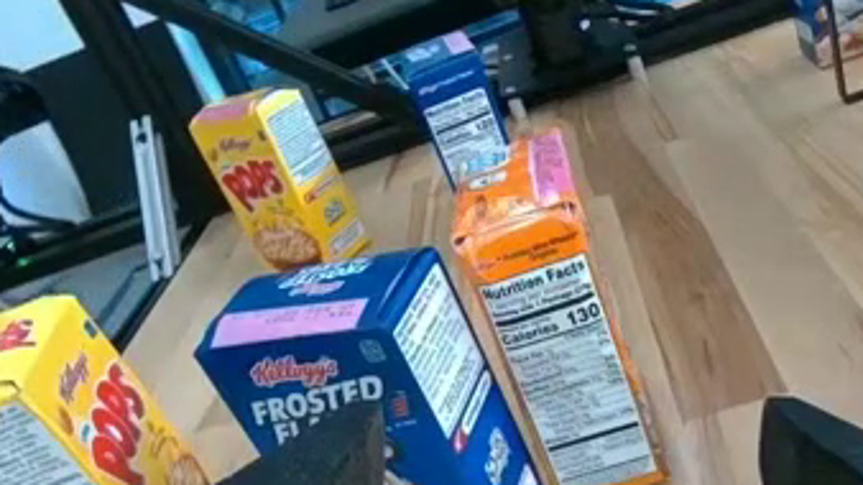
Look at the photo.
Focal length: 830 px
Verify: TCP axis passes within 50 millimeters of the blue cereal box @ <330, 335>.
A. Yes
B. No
B.
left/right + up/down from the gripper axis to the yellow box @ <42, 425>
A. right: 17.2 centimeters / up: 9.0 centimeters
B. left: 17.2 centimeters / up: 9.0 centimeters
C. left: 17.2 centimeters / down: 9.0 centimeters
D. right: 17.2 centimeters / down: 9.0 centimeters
C.
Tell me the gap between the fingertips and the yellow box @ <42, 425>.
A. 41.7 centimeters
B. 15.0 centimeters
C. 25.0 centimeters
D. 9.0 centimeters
C.
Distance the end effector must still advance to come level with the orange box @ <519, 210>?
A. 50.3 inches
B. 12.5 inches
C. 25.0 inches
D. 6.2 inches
D.
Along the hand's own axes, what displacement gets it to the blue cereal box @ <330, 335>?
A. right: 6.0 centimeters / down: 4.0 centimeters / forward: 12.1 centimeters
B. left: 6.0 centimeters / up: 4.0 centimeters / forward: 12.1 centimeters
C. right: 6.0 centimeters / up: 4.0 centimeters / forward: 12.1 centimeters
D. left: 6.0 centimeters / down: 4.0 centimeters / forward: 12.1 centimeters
D.
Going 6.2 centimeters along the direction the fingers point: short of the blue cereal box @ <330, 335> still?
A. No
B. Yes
B.
